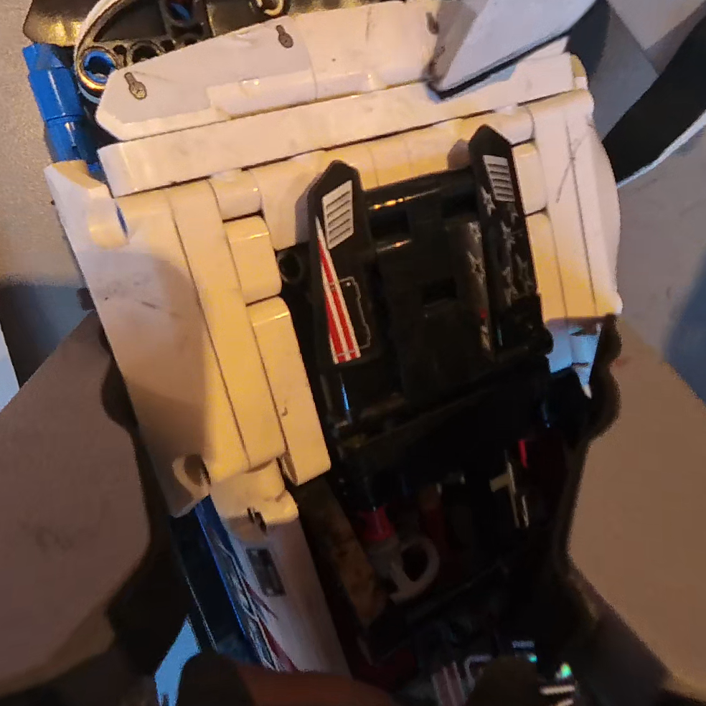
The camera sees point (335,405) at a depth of 0.114 m.
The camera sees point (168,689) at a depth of 0.172 m.
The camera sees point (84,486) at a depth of 0.082 m.
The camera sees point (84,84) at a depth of 0.101 m.
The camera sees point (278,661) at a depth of 0.131 m.
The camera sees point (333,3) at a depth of 0.113 m.
